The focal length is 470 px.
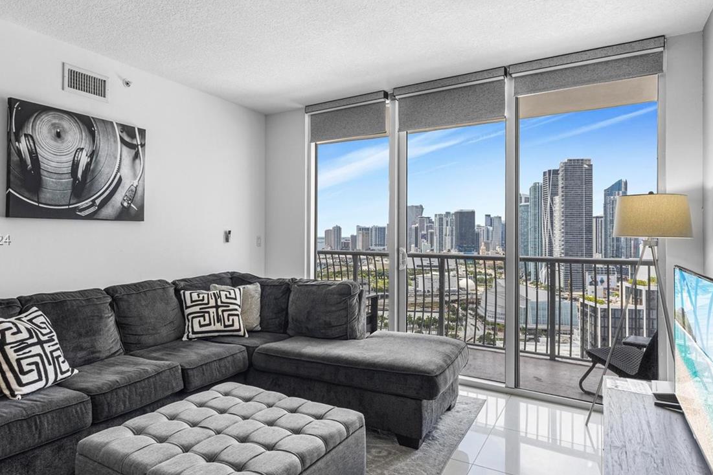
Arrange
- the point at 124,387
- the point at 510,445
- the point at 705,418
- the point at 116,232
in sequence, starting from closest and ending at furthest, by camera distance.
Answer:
the point at 705,418 < the point at 124,387 < the point at 510,445 < the point at 116,232

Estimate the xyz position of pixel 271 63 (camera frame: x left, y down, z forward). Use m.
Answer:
(0.66, -1.32, 3.55)

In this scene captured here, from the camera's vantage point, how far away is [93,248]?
129 inches

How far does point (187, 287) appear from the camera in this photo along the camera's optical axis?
362 centimetres

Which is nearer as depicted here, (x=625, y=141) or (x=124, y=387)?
(x=124, y=387)

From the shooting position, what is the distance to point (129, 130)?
11.4 ft

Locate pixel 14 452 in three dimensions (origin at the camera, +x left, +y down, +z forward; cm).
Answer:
(147, 93, 191)

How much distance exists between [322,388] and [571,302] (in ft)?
7.42

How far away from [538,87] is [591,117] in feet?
1.50

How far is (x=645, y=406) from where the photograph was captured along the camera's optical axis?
219 cm

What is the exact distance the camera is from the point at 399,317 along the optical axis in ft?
14.1

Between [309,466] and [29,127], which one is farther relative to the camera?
[29,127]

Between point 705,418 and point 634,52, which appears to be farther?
point 634,52

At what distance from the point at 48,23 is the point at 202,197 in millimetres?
1798

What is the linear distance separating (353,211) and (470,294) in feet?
4.50

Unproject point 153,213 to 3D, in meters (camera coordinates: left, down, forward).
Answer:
(1.67, -0.19, 3.74)

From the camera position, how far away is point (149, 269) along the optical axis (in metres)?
3.71

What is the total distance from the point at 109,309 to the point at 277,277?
2.00 metres

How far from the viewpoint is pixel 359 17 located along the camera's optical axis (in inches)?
112

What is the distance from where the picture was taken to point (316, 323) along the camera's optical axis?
11.5 feet

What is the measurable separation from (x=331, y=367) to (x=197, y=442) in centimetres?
131

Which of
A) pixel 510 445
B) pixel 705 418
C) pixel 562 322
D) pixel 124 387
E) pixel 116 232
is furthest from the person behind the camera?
pixel 562 322

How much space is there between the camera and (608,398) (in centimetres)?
232
